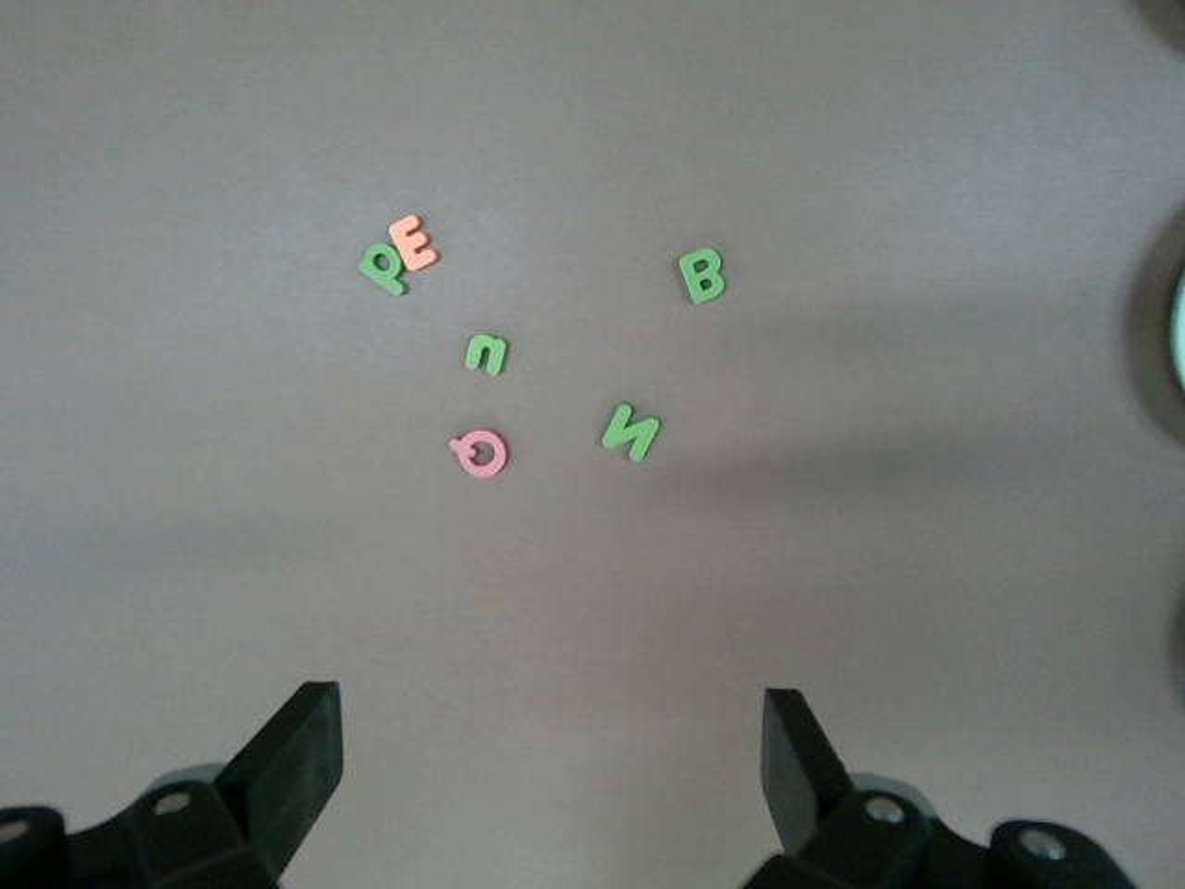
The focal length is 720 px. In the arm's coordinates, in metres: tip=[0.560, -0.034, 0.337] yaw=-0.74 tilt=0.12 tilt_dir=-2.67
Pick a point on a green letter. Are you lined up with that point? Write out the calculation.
Green letter: at (623, 430)
Spot straight below the gripper: (603, 446)
Error right in the picture ≈ 0.013 m
Error up in the picture ≈ 0.012 m
Picture right, in the arm's axes = (cos(yaw), sin(yaw)) = (cos(-0.74), sin(-0.74)) = (0.738, -0.674)
Picture up, in the arm's axes = (-sin(yaw), cos(yaw)) = (0.674, 0.738)
Move = error right × picture right + error up × picture up = 0.013 × (0.738, -0.674) + 0.012 × (0.674, 0.738) = (0.018, 0.000) m
Goal = tip + move = (0.560, -0.034) + (0.018, 0.000) = (0.578, -0.034) m
Length of the move = √(0.018² + 0.000²) = 0.018 m
Lined up (within 0.02 m)? 0.018 < 0.02, so yes
